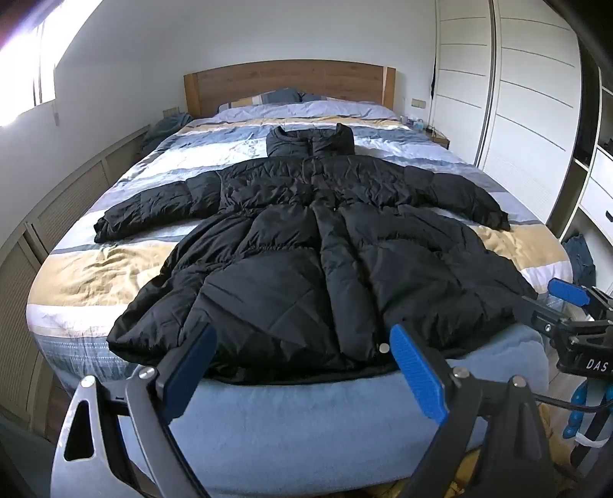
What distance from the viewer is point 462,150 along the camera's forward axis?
1547 millimetres

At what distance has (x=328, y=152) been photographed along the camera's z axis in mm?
670

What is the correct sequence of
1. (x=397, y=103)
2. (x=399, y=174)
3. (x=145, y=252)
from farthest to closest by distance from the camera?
(x=397, y=103)
(x=399, y=174)
(x=145, y=252)

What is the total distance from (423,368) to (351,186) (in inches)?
19.00

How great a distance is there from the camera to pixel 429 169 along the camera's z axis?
69.1cm

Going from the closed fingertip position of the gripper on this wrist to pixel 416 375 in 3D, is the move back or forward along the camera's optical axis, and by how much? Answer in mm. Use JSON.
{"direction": "back", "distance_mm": 53}

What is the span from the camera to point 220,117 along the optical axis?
1415mm

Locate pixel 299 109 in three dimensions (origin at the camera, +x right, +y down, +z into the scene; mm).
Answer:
(-29, -1053, 1454)

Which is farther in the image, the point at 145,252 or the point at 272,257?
the point at 145,252

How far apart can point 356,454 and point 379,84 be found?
7.577 ft

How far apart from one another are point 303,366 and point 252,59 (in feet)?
6.933

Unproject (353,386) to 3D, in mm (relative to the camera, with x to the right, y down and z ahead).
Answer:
(51, 131, 210)

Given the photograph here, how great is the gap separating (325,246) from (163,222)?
0.364 m

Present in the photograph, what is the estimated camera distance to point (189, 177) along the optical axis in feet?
2.179

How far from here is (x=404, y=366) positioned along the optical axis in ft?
0.291

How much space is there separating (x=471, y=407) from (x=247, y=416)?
0.663ft

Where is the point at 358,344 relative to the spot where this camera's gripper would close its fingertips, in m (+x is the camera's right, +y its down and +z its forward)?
(0.050, 0.046, 0.072)

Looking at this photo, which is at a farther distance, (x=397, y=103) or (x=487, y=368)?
(x=397, y=103)

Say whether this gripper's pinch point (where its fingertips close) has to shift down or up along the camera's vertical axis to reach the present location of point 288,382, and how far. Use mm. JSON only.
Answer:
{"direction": "down", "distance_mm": 90}

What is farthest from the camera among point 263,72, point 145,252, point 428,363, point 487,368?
point 263,72

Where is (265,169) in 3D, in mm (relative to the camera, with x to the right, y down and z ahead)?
(-98, -227, 582)

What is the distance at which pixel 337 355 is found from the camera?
20.1 centimetres

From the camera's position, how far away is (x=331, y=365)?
0.201 m

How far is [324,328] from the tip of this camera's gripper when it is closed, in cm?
9.0

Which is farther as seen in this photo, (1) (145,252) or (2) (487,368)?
(1) (145,252)

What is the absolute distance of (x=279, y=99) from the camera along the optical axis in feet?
5.068

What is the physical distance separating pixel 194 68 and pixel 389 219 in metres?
2.071
